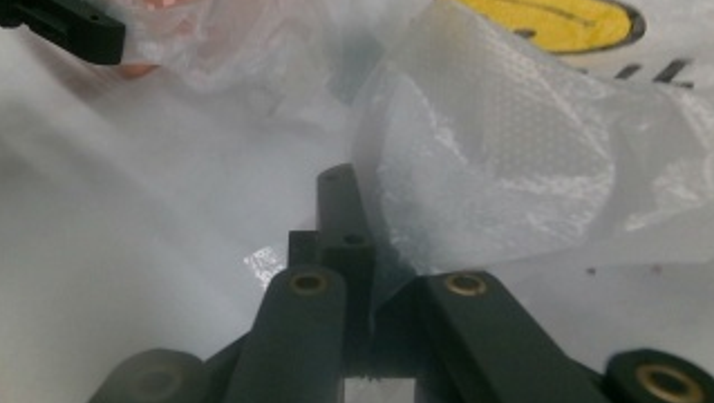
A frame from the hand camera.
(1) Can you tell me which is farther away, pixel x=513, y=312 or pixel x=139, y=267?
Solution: pixel x=139, y=267
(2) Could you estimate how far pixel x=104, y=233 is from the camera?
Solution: 237 millimetres
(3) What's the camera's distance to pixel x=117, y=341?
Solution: 199 millimetres
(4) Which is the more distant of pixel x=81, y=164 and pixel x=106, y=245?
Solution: pixel x=81, y=164
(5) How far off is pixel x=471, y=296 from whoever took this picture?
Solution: 68 millimetres
